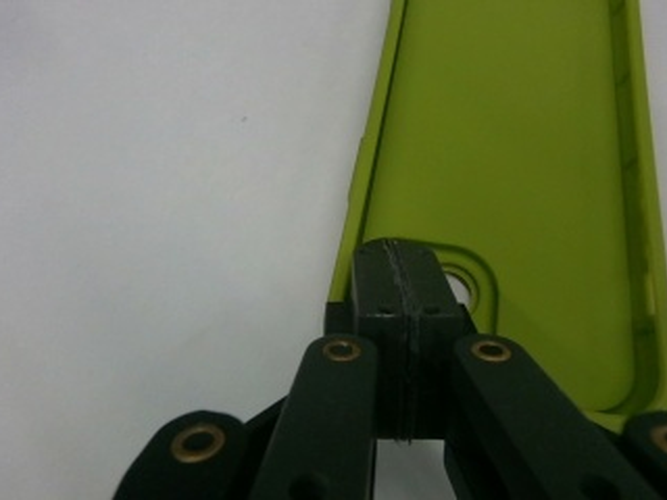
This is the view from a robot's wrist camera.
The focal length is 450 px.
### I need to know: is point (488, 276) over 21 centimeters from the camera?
No.

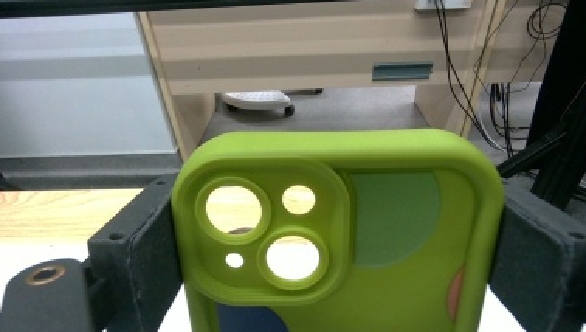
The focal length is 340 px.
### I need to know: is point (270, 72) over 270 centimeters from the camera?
No.

